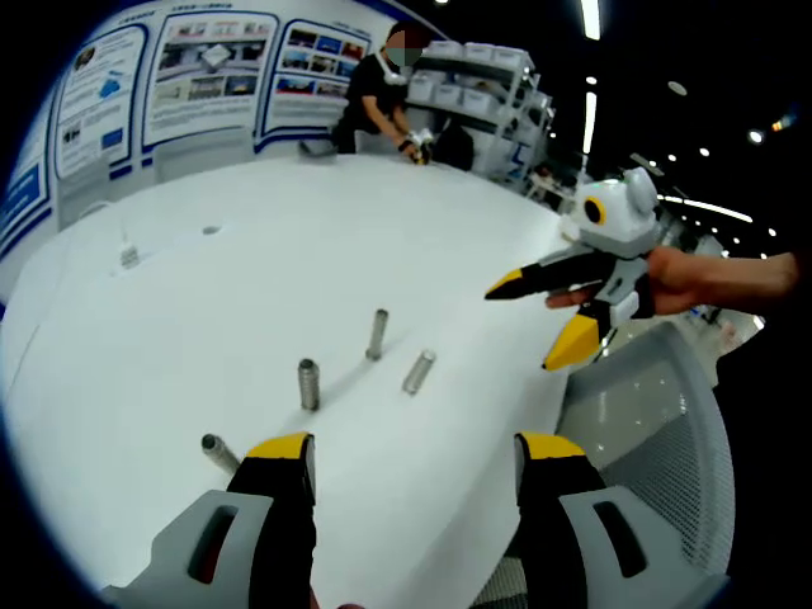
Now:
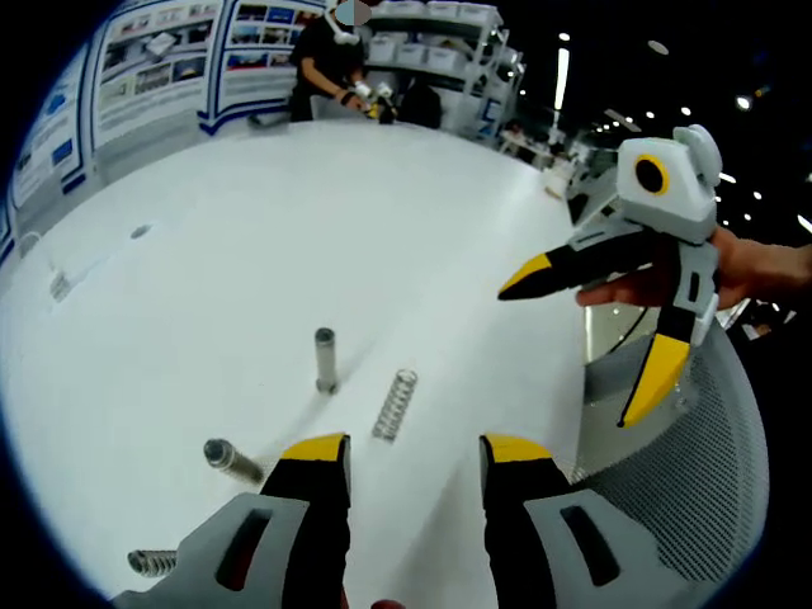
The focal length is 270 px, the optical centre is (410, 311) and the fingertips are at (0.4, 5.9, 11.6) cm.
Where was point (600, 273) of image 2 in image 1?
[562, 284]
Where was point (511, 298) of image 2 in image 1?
[494, 299]
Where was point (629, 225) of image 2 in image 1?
[585, 248]
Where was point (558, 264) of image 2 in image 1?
[528, 275]
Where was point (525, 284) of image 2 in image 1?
[503, 289]
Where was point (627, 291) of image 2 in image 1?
[584, 296]
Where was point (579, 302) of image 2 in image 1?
[548, 306]
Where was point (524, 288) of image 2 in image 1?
[502, 292]
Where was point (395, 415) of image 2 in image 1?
[417, 379]
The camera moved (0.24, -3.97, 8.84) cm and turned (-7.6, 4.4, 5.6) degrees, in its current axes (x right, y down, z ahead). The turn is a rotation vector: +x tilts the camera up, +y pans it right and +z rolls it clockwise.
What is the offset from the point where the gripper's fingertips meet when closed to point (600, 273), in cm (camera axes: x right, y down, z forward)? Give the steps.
In image 1: (562, 284)
Lens distortion: too large to triangulate
Depth by eye ≈ 16.2 cm
Right of the camera ≈ 14.1 cm
Down from the camera ≈ -2.8 cm
Offset = (right, down, depth) - fingertips = (14.1, -2.8, 16.2) - (0.4, 5.9, 11.6) = (13.7, -8.7, 4.6) cm
Would the fingertips close on that exact spot? no
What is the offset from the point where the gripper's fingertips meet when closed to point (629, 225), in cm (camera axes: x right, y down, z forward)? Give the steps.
In image 1: (585, 248)
Lens distortion: too large to triangulate
Depth by eye ≈ 14.4 cm
Right of the camera ≈ 16.5 cm
Down from the camera ≈ -6.4 cm
Offset = (right, down, depth) - fingertips = (16.5, -6.4, 14.4) - (0.4, 5.9, 11.6) = (16.1, -12.3, 2.8) cm
Would the fingertips close on that exact spot? no
